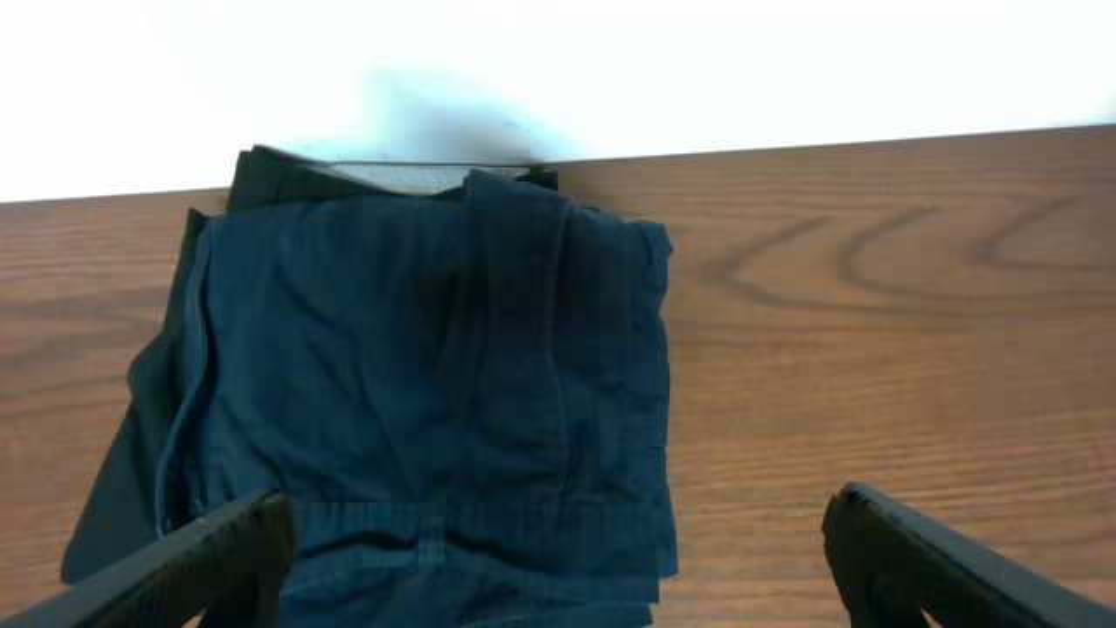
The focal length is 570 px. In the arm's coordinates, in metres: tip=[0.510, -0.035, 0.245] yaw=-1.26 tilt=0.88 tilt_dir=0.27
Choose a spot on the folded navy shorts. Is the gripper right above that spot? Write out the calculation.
Folded navy shorts: at (436, 384)
Where the gripper would land: (537, 547)
Error right in the picture ~ -0.053 m
Error up in the picture ~ 0.075 m
Picture right, in the arm's axes = (cos(yaw), sin(yaw)) = (cos(-1.26), sin(-1.26)) = (0.306, -0.952)
Picture up, in the arm's axes = (-sin(yaw), cos(yaw)) = (0.952, 0.306)
Move = error right * picture right + error up * picture up = -0.053 * (0.306, -0.952) + 0.075 * (0.952, 0.306) = (0.055, 0.073) m
Goal = tip + move = (0.510, -0.035) + (0.055, 0.073) = (0.565, 0.038) m
Distance to move = sqrt(0.055**2 + 0.073**2) = 0.091 m
Lined up (within 0.02 m)? 0.091 >= 0.02, so no
